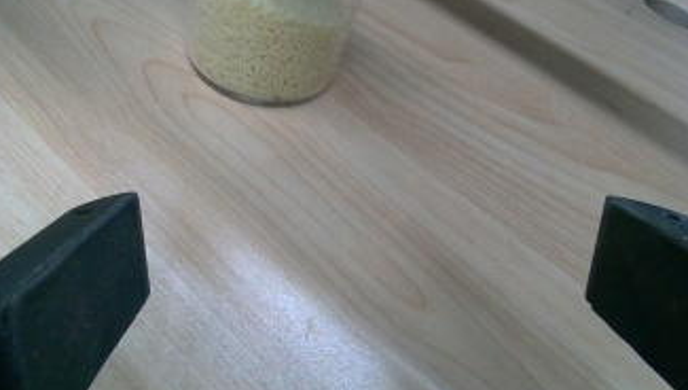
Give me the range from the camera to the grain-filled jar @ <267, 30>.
around 13.9 centimeters
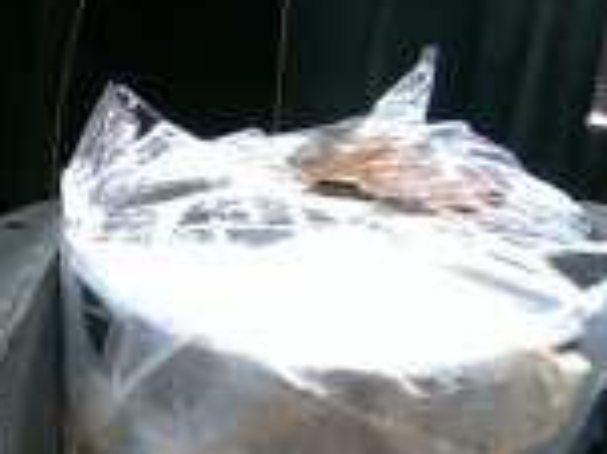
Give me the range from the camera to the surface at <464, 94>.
around 198.6 centimeters
